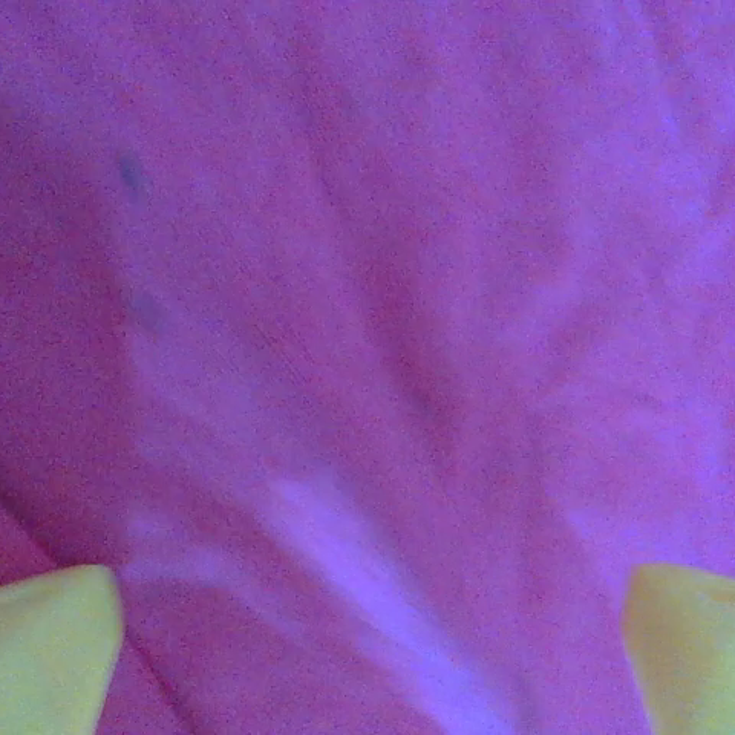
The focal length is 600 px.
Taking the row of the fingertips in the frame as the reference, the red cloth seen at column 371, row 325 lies above it.
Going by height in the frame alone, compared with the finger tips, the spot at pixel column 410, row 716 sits lower.
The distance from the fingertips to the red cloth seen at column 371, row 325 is 4 cm.
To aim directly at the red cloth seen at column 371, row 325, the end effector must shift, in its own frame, up.
